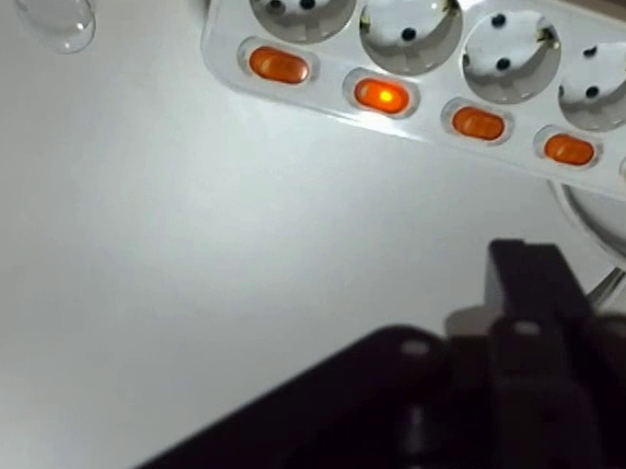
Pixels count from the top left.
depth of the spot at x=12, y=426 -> About 44.7 cm.
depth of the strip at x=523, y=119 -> About 31.7 cm.
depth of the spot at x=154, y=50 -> About 33.8 cm.
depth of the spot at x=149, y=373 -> About 43.6 cm.
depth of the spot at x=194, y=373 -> About 43.9 cm.
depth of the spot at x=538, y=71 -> About 31.3 cm.
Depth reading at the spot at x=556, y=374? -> That's 11.0 cm.
